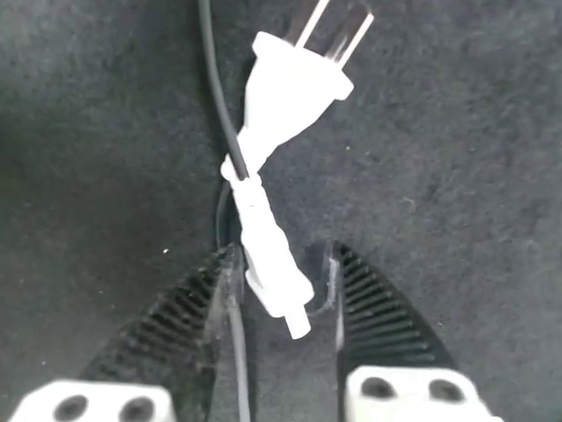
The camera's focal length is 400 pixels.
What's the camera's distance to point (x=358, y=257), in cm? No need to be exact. ~12 cm
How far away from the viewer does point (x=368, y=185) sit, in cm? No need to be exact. ~12 cm
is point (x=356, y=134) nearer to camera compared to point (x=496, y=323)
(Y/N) Y
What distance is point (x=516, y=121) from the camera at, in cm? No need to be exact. ~11 cm
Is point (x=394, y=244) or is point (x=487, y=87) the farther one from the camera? point (x=394, y=244)
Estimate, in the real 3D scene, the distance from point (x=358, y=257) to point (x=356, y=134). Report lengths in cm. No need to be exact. ~4 cm
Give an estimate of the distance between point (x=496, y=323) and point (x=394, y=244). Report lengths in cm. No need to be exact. ~5 cm
